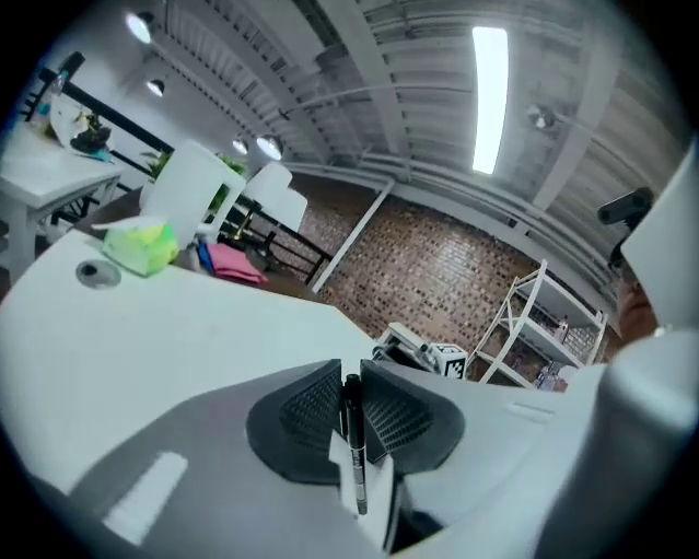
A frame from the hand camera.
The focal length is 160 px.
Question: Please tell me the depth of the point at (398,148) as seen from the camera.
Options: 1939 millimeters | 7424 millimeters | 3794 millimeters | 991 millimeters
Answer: 1939 millimeters

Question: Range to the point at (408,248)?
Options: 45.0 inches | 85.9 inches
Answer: 85.9 inches

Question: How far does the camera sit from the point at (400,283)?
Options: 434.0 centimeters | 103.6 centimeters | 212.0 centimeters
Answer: 212.0 centimeters

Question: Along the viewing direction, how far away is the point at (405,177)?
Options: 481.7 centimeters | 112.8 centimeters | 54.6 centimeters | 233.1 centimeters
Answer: 233.1 centimeters

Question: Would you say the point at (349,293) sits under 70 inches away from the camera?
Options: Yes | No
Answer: No

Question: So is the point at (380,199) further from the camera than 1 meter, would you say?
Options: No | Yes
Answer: Yes

